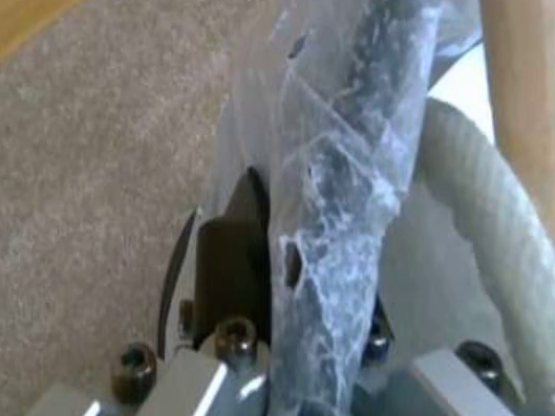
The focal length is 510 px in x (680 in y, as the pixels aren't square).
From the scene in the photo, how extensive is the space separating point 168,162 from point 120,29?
0.108 metres

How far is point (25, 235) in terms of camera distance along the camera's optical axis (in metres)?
0.376

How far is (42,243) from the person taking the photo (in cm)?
37.7

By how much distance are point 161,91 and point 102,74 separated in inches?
2.05

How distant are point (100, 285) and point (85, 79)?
0.140 meters

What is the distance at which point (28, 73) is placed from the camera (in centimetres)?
41.4

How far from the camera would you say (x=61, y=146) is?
405 millimetres

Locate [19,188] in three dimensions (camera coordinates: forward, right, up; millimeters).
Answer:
(384, -204, 12)

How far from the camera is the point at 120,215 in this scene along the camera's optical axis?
0.404 m

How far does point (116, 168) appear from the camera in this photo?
0.414m

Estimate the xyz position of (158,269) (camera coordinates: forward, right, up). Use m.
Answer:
(0.401, -0.096, -0.037)

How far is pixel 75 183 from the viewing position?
39.9 centimetres

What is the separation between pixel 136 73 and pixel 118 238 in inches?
4.64

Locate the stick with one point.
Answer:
[541,96]

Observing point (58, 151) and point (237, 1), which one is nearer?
point (58, 151)

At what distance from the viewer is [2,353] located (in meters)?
0.347
